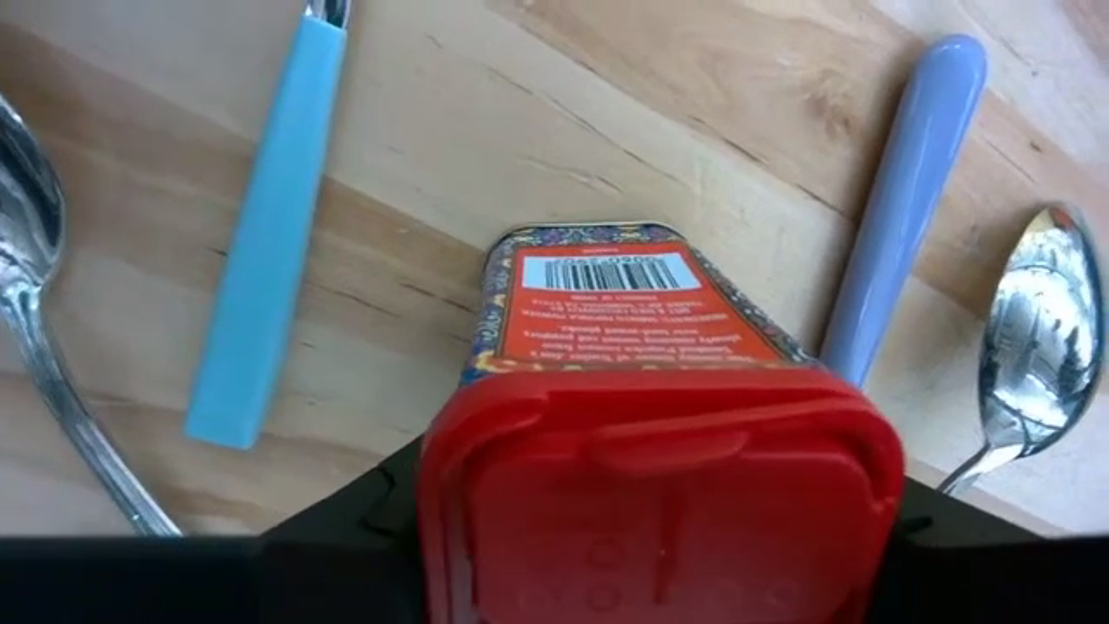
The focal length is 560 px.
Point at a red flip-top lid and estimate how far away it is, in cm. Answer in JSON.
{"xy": [645, 496], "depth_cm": 5.3}
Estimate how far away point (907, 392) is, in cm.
15.5
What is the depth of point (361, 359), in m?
0.132
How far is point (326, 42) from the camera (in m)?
0.102
